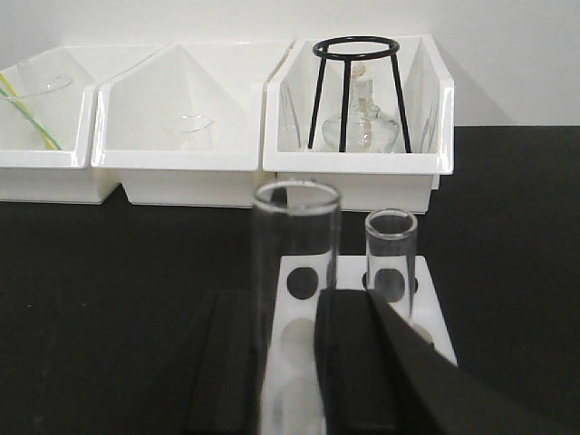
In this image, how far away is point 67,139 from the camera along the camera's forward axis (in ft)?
1.609

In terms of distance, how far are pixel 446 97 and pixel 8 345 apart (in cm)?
36.8

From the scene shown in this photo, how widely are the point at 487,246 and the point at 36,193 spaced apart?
424mm

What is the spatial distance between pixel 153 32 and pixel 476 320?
0.495 meters

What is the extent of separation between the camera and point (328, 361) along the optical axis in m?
0.092

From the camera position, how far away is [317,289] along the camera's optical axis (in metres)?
0.106

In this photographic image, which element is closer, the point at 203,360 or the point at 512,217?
the point at 203,360

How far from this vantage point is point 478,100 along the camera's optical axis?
55.2 cm

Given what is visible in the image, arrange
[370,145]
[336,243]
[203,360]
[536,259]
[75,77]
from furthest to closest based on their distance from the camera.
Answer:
[75,77], [370,145], [536,259], [336,243], [203,360]

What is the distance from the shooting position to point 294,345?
10.8cm

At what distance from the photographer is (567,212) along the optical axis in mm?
392

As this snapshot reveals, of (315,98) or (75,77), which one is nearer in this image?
(315,98)

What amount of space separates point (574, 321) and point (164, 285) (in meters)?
0.282

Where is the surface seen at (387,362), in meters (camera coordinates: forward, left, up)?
(0.085, -0.019, -0.030)

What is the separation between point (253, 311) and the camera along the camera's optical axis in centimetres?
9.7

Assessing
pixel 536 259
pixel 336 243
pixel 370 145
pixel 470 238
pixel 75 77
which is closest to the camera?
pixel 336 243

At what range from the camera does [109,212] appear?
0.439m

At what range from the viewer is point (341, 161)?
36.8 centimetres

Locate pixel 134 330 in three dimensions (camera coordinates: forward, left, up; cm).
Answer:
(30.3, 10.4, -8.7)

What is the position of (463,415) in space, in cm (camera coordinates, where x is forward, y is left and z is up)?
(6.3, -2.4, -3.0)

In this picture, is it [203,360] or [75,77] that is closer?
[203,360]
